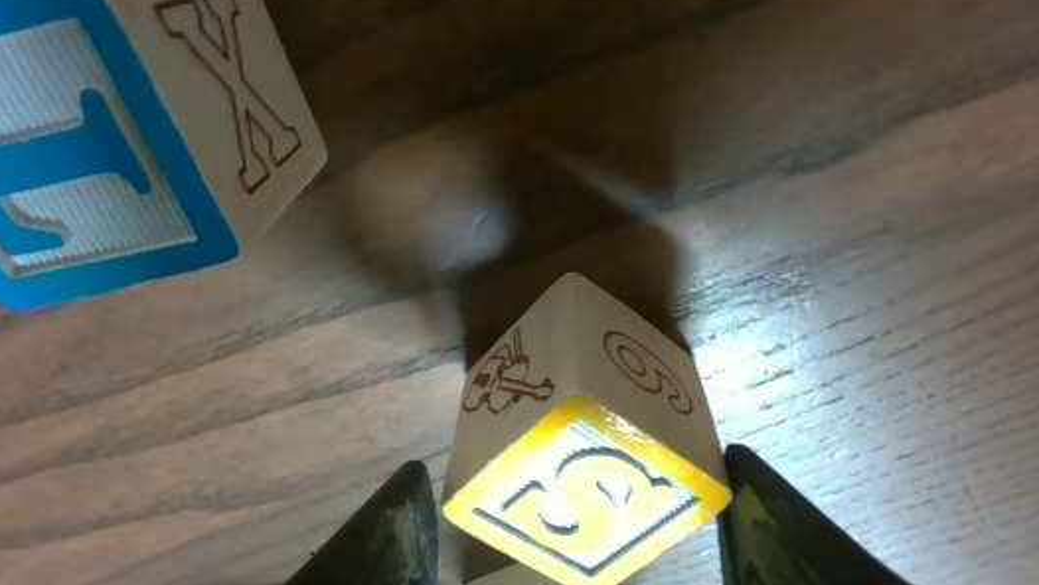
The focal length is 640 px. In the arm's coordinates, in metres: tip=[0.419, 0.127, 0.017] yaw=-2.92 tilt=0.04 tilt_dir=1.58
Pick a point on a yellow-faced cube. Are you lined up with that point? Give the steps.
Yellow-faced cube: pixel (577, 487)
Where the gripper would land: (559, 511)
Gap right in the image ≈ 0.002 m
Gap up in the image ≈ 0.009 m
Image right, in the arm's axes = (cos(yaw), sin(yaw)) = (cos(-2.92), sin(-2.92)) = (-0.976, -0.220)
Image up, in the arm's axes = (-sin(yaw), cos(yaw)) = (0.220, -0.976)
Move = gap right · image right + gap up · image up = 0.002 · (-0.976, -0.220) + 0.009 · (0.220, -0.976) = (0.000, -0.009) m
Target = tip + move = (0.419, 0.127) + (0.000, -0.009) = (0.419, 0.118) m
Length of the move = √(0.000² + (-0.009)²) = 0.009 m
Lined up (within 0.02 m)? 0.009 < 0.02, so yes
